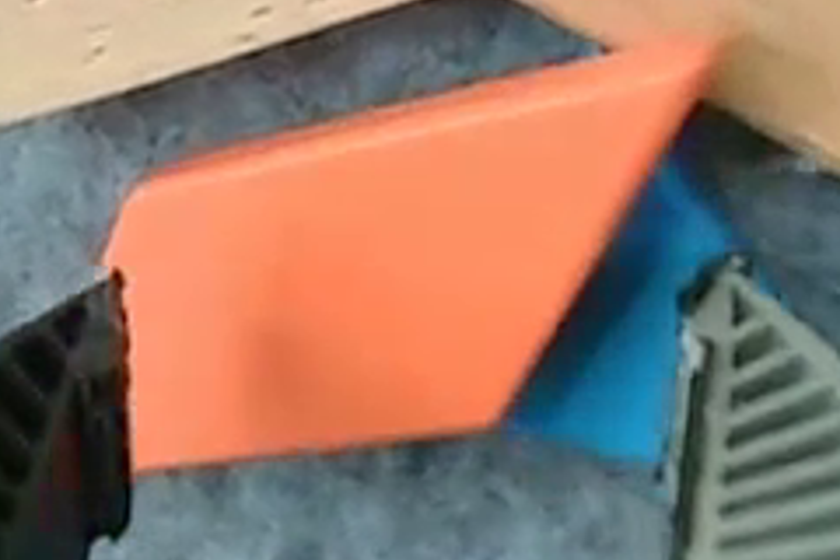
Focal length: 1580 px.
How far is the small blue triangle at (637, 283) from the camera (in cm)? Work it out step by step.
Actual size: about 2.5 cm
Edge pixels: (583, 450), (679, 157)
Apparent size = sqrt((679 - 583)^2 + (450 - 157)^2) = 308 px
Depth = focal length * actual size / apparent size = 1580 * 2.5 / 308 = 12.8 cm
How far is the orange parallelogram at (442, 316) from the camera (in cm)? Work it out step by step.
Actual size: about 2.5 cm
Edge pixels: (391, 107), (471, 433)
Apparent size = sqrt((471 - 391)^2 + (433 - 107)^2) = 336 px
Depth = focal length * actual size / apparent size = 1580 * 2.5 / 336 = 11.8 cm
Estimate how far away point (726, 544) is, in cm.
9.2
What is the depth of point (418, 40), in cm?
13.0
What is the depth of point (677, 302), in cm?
12.1
